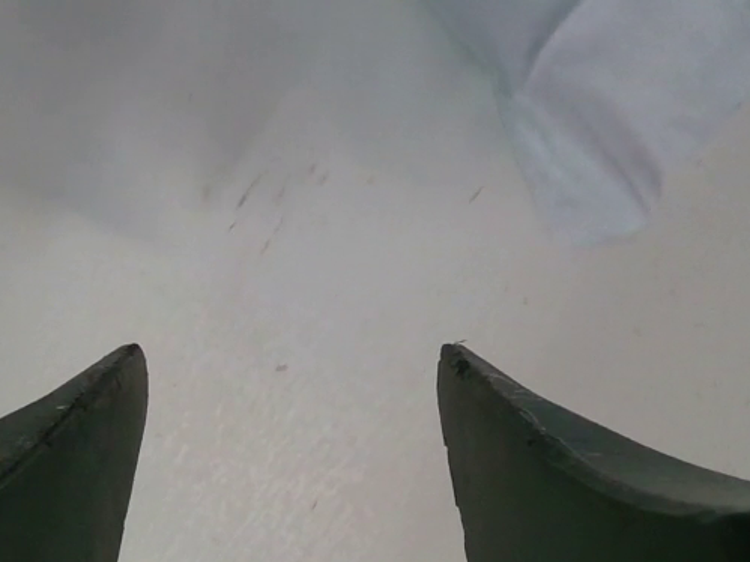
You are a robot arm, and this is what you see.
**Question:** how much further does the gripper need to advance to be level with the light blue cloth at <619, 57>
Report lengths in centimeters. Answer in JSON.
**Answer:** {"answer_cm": 7.3}

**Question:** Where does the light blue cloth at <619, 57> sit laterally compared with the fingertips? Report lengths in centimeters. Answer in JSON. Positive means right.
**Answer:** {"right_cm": 8.7}

